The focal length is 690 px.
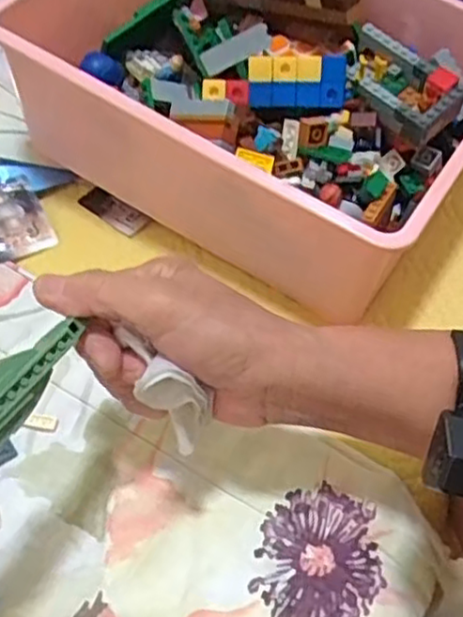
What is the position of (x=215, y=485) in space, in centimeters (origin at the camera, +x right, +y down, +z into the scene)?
(-0.9, 10.0, 39.2)

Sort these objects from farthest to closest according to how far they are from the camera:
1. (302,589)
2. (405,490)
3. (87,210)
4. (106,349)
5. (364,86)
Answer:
1. (87,210)
2. (364,86)
3. (405,490)
4. (302,589)
5. (106,349)

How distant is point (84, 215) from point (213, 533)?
0.861 ft

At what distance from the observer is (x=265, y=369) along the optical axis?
0.999 feet

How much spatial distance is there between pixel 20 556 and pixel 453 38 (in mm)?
478

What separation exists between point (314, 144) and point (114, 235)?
6.51 inches

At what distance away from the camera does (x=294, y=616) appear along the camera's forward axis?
1.149ft

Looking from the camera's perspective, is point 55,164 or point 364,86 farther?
point 55,164

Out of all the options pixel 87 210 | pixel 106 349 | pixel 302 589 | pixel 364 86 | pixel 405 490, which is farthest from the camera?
pixel 87 210

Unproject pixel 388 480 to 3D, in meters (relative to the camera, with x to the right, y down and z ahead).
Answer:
(0.091, 0.099, 0.395)

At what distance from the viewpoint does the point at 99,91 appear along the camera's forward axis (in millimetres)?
422

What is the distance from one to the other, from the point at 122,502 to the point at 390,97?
0.299 metres

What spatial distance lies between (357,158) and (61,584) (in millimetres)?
301

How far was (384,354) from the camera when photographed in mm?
310

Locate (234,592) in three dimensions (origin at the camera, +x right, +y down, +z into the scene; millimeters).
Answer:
(1, 147, 356)

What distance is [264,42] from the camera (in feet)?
1.569

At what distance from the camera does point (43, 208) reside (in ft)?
1.723

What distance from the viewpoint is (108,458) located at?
0.403 metres

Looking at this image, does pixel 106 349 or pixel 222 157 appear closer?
pixel 106 349

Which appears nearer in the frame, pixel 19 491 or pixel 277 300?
pixel 19 491

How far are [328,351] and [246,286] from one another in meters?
0.184

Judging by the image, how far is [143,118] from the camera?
41.2 centimetres

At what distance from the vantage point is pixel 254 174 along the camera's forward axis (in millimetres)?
394
